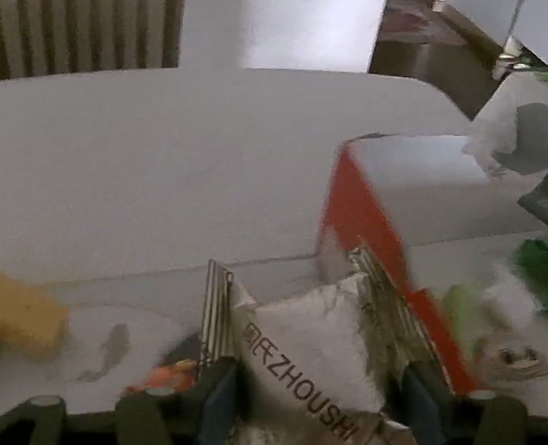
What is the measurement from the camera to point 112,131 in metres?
0.490

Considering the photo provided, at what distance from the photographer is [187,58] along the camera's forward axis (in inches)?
48.74

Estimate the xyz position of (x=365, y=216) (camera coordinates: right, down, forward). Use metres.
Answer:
(0.052, -0.003, 0.307)

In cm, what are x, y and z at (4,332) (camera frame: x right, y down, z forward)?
(-16.5, 6.5, 29.8)

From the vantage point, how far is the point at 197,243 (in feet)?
1.322

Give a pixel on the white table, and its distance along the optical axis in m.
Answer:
(88, 145), 0.470 m

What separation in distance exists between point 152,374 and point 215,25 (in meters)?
1.044

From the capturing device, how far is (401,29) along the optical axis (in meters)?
2.417

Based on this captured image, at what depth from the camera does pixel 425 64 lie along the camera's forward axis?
7.299 feet

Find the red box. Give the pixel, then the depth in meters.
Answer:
(358, 216), 0.316 meters

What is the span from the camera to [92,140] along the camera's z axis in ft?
1.565

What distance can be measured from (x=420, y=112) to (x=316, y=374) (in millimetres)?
499

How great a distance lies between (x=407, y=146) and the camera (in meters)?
0.350

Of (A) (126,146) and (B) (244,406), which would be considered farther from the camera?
(A) (126,146)

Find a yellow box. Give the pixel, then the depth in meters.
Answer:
(9, 312), 0.295 meters

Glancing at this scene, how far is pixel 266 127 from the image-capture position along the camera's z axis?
520mm

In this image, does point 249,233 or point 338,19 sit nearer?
point 249,233

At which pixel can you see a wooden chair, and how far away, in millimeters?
[80, 3], 985 millimeters

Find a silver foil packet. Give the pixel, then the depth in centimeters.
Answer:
(308,366), 12.9 centimeters

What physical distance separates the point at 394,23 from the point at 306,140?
2.191 m

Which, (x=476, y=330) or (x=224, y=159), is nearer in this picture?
(x=476, y=330)

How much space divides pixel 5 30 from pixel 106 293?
0.858 m
